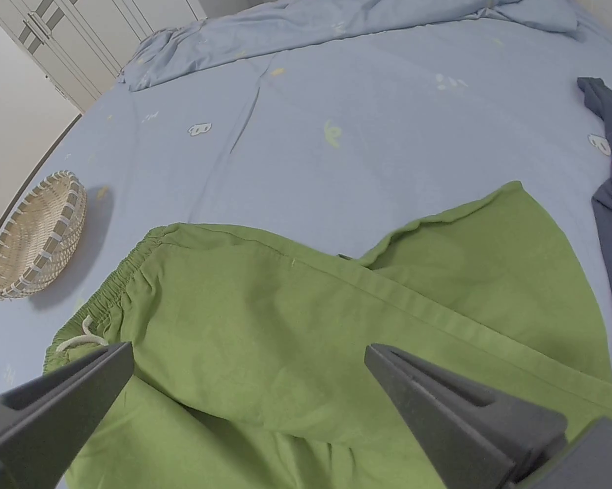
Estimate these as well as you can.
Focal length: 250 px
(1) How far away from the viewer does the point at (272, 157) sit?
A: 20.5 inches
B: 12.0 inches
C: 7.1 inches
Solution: B
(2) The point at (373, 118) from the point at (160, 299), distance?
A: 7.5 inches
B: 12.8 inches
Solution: B
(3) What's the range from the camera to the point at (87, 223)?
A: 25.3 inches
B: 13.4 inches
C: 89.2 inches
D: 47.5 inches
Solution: B
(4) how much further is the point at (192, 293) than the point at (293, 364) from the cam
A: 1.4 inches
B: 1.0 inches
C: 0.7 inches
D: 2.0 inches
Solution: D
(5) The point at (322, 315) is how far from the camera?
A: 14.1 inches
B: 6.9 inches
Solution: B
